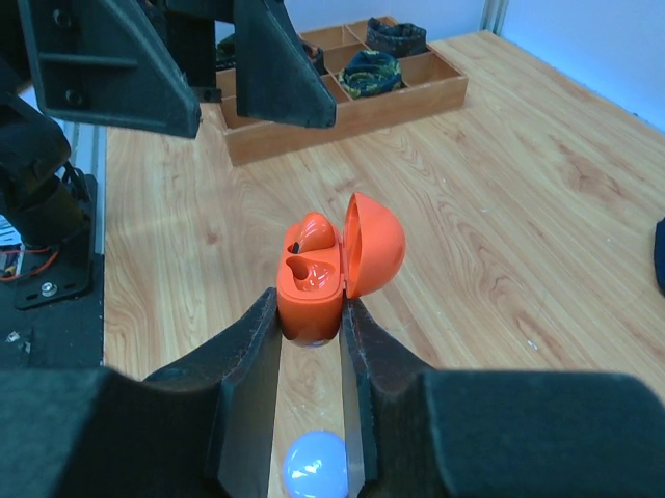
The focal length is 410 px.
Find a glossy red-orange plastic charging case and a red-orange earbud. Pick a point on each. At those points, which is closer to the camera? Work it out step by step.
Glossy red-orange plastic charging case: pixel (364, 259), depth ≈ 11.1 cm
Red-orange earbud: pixel (317, 232), depth ≈ 13.6 cm
Comparison: 11.1 < 13.6
Closer to the camera: glossy red-orange plastic charging case
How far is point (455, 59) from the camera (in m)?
0.702
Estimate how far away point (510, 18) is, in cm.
75.5
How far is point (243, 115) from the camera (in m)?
0.233
